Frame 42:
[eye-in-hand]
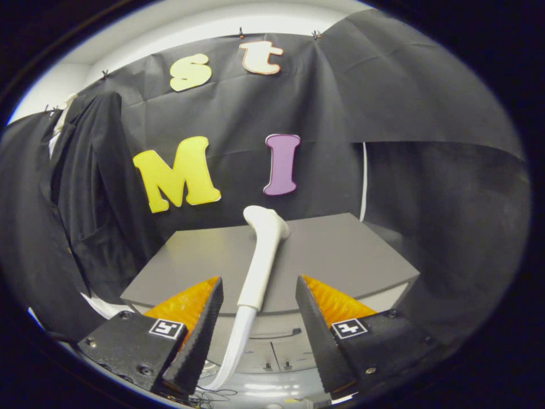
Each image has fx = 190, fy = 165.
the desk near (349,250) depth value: 351 mm.
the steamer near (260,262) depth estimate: 276 mm.
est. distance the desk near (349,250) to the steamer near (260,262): 193 mm.
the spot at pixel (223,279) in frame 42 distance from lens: 295 mm.
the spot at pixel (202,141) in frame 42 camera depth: 651 mm.
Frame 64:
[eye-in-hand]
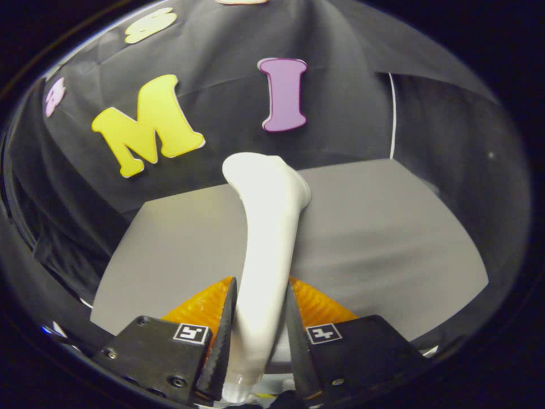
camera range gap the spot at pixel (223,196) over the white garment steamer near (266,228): 154 mm.
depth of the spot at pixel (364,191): 266 mm.
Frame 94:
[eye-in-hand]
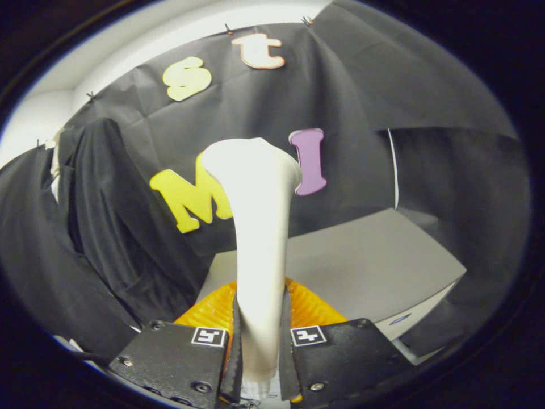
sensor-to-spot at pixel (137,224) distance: 264 mm.
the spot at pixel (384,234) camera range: 402 mm.
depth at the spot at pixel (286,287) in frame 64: 130 mm.
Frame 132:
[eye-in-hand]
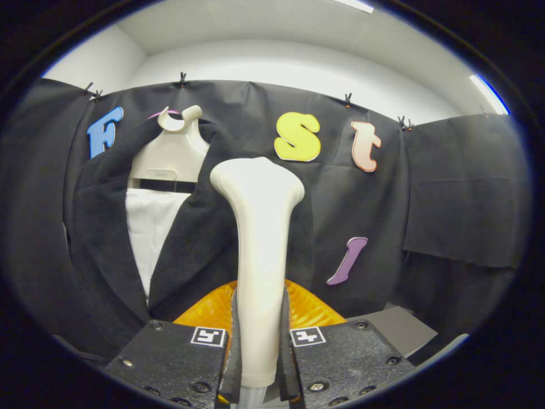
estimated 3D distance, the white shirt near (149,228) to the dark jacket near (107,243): 69 mm.
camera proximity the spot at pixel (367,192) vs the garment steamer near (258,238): The garment steamer near (258,238).
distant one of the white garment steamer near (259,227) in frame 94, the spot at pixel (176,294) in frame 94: The spot at pixel (176,294) in frame 94.
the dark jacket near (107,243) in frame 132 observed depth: 161 mm.
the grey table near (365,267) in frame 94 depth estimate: 324 mm.
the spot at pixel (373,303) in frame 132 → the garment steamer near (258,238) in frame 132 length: 1113 mm.
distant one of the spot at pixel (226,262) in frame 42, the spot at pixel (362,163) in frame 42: The spot at pixel (362,163) in frame 42.
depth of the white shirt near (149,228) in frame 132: 192 mm.
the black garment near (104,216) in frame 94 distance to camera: 234 mm.
